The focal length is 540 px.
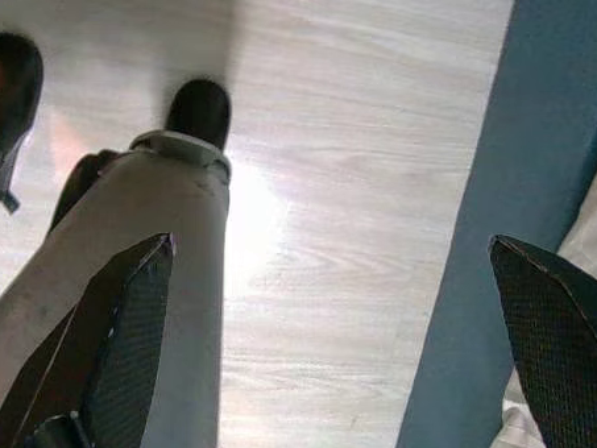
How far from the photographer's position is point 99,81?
0.547 metres

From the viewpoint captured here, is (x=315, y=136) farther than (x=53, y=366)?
Yes

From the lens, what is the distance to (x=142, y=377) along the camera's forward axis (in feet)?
0.304

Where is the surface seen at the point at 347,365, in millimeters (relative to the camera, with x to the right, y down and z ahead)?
(62, 180, 701)

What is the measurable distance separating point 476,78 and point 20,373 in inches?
23.86

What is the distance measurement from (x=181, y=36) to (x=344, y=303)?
36.8 cm

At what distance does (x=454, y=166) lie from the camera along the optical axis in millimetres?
630

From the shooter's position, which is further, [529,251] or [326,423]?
[326,423]

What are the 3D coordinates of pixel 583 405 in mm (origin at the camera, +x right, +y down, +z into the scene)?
(42, 27, 82)

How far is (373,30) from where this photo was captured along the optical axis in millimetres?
571

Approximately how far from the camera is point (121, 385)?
82 mm

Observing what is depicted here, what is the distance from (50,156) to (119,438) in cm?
54.9

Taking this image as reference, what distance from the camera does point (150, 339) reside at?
99mm

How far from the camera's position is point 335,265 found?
0.656 meters

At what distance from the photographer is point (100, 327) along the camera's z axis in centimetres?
7.9

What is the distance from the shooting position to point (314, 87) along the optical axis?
1.907 ft

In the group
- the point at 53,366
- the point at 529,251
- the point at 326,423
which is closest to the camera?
the point at 53,366

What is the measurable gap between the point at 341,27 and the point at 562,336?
1.736 feet

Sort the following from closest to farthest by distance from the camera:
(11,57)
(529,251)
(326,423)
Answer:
(529,251), (11,57), (326,423)

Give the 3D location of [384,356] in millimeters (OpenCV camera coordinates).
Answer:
(110, 168, 701)

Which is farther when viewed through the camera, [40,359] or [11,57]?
[11,57]

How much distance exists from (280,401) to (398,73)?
1.431ft

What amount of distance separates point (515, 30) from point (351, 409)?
0.506 metres
